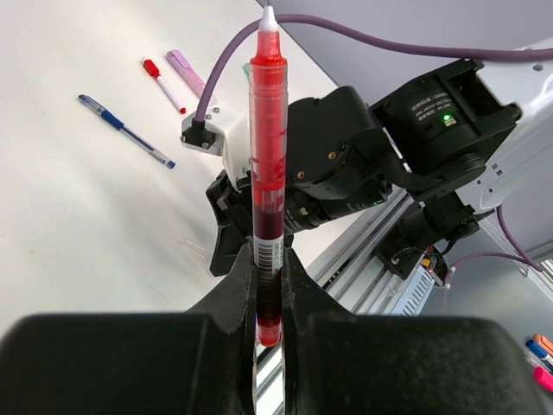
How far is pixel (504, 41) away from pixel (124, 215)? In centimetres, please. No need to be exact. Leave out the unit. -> 76
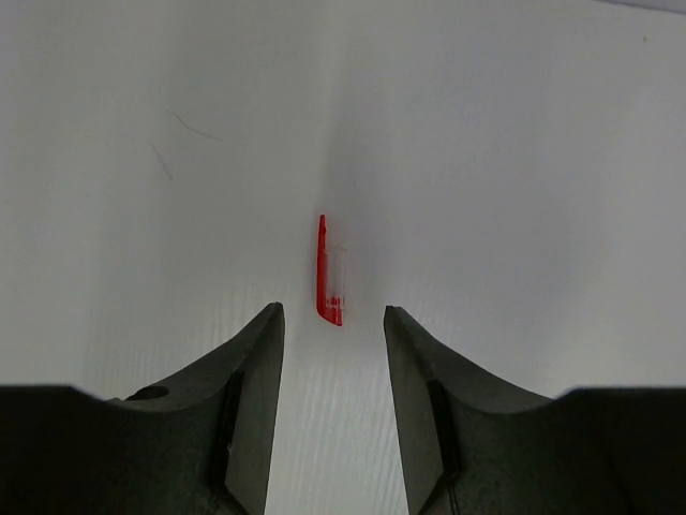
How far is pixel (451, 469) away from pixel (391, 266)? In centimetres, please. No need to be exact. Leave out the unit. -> 13
